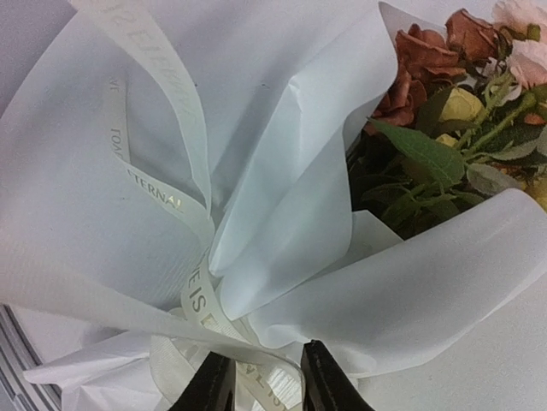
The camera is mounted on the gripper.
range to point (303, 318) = 11.1 cm.
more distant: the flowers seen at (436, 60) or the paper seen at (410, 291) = The flowers.
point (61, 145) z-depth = 27.1 cm.
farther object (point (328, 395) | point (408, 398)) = Point (408, 398).
